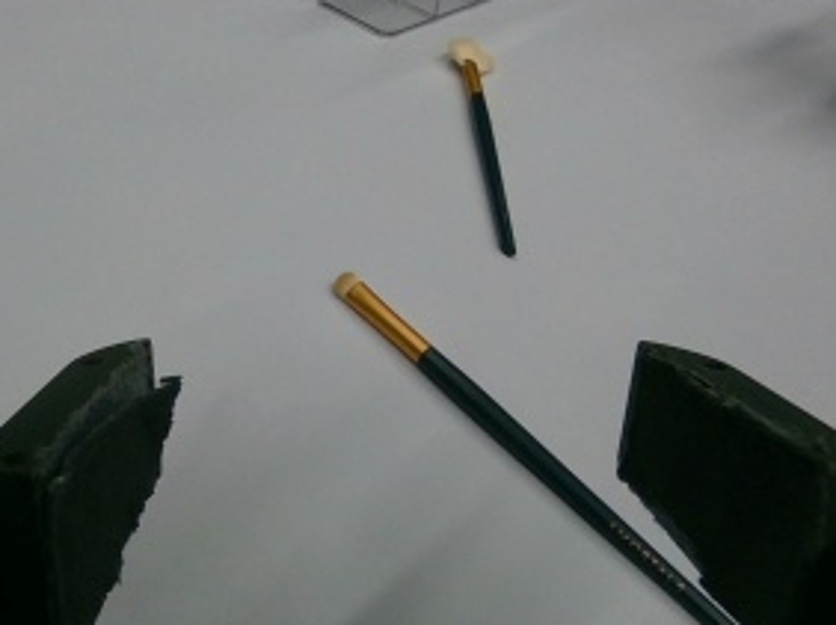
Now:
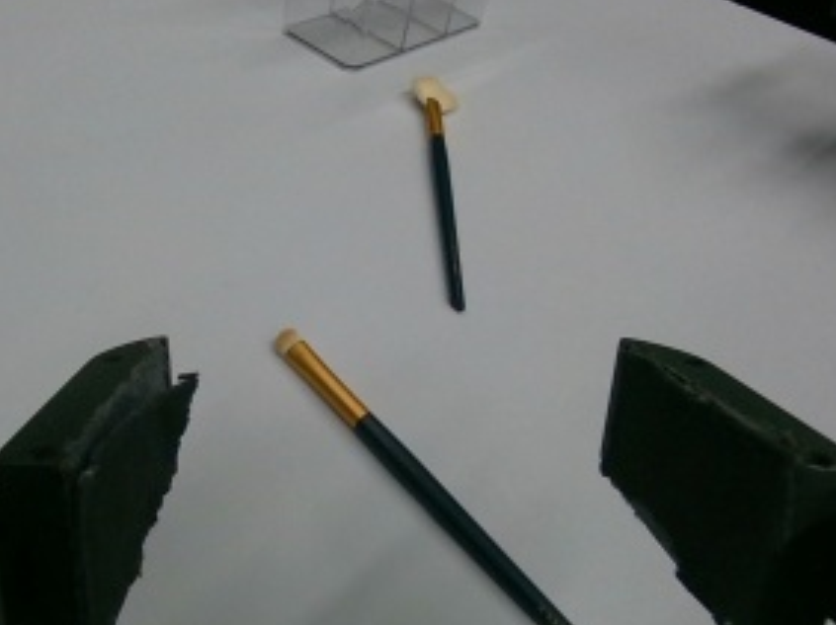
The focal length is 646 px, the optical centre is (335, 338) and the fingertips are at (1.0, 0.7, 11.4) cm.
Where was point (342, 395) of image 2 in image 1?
[403, 331]
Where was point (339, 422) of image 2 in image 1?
[401, 358]
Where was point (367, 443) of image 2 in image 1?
[433, 378]
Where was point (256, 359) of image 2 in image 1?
[316, 302]
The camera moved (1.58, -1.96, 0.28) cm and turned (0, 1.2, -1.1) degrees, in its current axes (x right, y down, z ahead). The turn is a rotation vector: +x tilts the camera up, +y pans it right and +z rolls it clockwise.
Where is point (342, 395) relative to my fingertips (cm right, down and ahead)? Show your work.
Match in image 1: (403, 331)
Lens distortion: small
With the camera's turn undone = (403, 331) rotated by (0, -1.2, 1.1) degrees = (389, 332)
Disparity in y = 332 − 395 = -63 px
Pixels from centre = 332 − 338 = -6 px
Depth = (focal length × move down − pixels from centre × move ahead) ÷ disparity = (646 × (-1.96) − (-6) × 0.28) ÷ (-63) = (-1266.16 − (-1.68)) ÷ (-63) = -1264.48 ÷ (-63) = 20.1 cm
Right of the camera = (x − centre x) × depth ÷ focal length = (342 − 335) × 20.1 ÷ 646 = 0.2 cm
Down from the camera = (y − centre y) × depth ÷ focal length = (395 − 338) × 20.1 ÷ 646 = 1.8 cm
From the fingertips = (right, down, depth) − fingertips = (0.2, 1.8, 20.1) − (1.0, 0.7, 11.4) = (-0.8, 1.1, 8.7) cm
Would the fingertips close on that exact spot? no
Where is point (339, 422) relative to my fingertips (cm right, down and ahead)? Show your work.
Match in image 1: (401, 358)
Lens distortion: small
With the camera's turn undone = (401, 358) rotated by (0, -1.2, 1.1) degrees = (387, 359)
Disparity in y = 359 − 422 = -63 px
Pixels from centre = 359 − 338 = 21 px
Depth = (focal length × move down − pixels from centre × move ahead) ÷ disparity = (646 × (-1.96) − 21 × 0.28) ÷ (-63) = (-1266.16 − 5.88) ÷ (-63) = -1272.04 ÷ (-63) = 20.2 cm
Right of the camera = (x − centre x) × depth ÷ focal length = (339 − 335) × 20.2 ÷ 646 = 0.1 cm
Down from the camera = (y − centre y) × depth ÷ focal length = (422 − 338) × 20.2 ÷ 646 = 2.6 cm
From the fingertips = (right, down, depth) − fingertips = (0.1, 2.6, 20.2) − (1.0, 0.7, 11.4) = (-0.9, 1.9, 8.8) cm
Would the fingertips close on that exact spot? no
